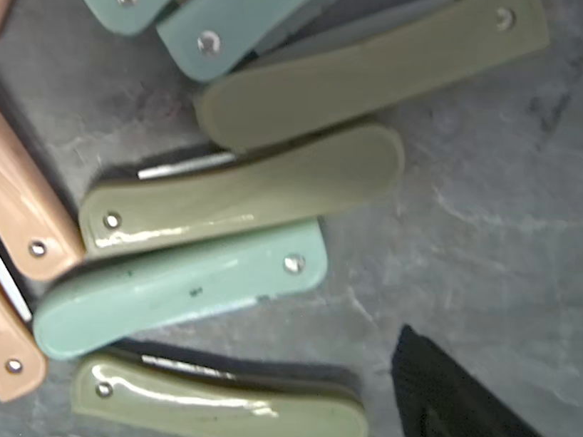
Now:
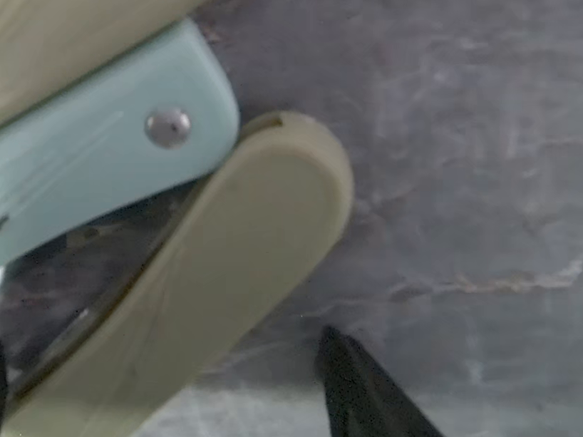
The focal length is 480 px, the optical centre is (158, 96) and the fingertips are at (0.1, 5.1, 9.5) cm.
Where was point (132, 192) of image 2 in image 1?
[268, 291]
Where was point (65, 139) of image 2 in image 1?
[243, 257]
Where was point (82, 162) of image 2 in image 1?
[248, 271]
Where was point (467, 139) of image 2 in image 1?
[427, 295]
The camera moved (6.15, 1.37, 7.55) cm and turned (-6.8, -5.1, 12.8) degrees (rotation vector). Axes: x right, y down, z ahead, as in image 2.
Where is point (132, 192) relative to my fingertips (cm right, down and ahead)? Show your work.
Same point in image 1: (268, 291)
Lens distortion: small
Without the rotation = (268, 291) rotated by (6.8, 5.1, -12.8) degrees = (343, 199)
Disparity in x = 343 − 132 = 211 px
Pixels from centre = 343 − 158 = 185 px
Depth = (focal length × move right − pixels from centre × move ahead) / disparity = (480 × 6.15 − 185 × 7.55) / 211 = (2952 − 1396.75) / 211 = 1555.25 / 211 = 7.4 cm
Right of the camera = (x − centre x) × depth / focal length = (132 − 158) × 7.4 / 480 = -0.4 cm
Down from the camera = (y − centre y) × depth / focal length = (192 − 96) × 7.4 / 480 = 1.5 cm
Offset = (right, down, depth) − fingertips = (-0.4, 1.5, 7.4) − (0.1, 5.1, 9.5) = (-0.5, -3.6, -2.1) cm
Between the fingers? no
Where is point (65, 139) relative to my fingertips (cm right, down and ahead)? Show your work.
Same point in image 1: (243, 257)
Lens distortion: small
Without the rotation = (243, 257) rotated by (6.8, 5.1, -12.8) degrees = (312, 172)
Disparity in x = 312 − 65 = 247 px
Pixels from centre = 312 − 158 = 154 px
Depth = (focal length × move right − pixels from centre × move ahead) / disparity = (480 × 6.15 − 154 × 7.55) / 247 = (2952 − 1162.7) / 247 = 1789.3 / 247 = 7.2 cm
Right of the camera = (x − centre x) × depth / focal length = (65 − 158) × 7.2 / 480 = -1.4 cm
Down from the camera = (y − centre y) × depth / focal length = (139 − 96) × 7.2 / 480 = 0.6 cm
Offset = (right, down, depth) − fingertips = (-1.4, 0.6, 7.2) − (0.1, 5.1, 9.5) = (-1.5, -4.5, -2.3) cm
Between the fingers? no
